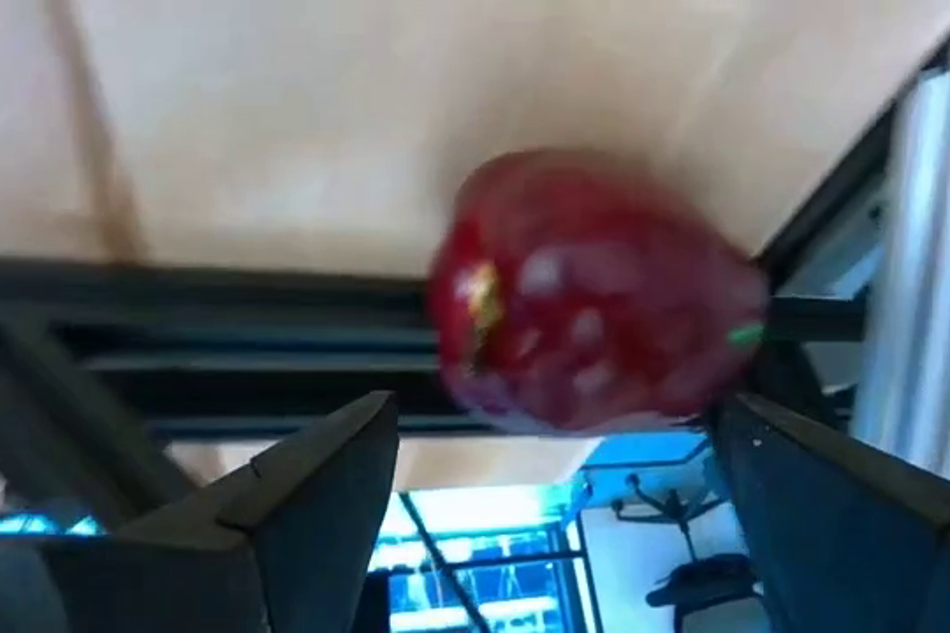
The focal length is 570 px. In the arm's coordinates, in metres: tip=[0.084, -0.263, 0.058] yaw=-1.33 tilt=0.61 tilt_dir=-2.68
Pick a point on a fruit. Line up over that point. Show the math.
Fruit: pixel (590, 317)
Spot straight below the gripper: (542, 319)
Gap right in the image ≈ 0.010 m
Gap up in the image ≈ 0.001 m
Image right, in the arm's axes = (cos(yaw), sin(yaw)) = (cos(-1.33), sin(-1.33)) = (0.238, -0.971)
Image up, in the arm's axes = (-sin(yaw), cos(yaw)) = (0.971, 0.238)
Move = gap right × image right + gap up × image up = 0.010 × (0.238, -0.971) + 0.001 × (0.971, 0.238) = (0.003, -0.009) m
Goal = tip + move = (0.084, -0.263) + (0.003, -0.009) = (0.087, -0.272) m
Length of the move = √(0.003² + (-0.009)²) = 0.009 m
Lined up already (within 0.02 m)? 0.009 < 0.02, so yes
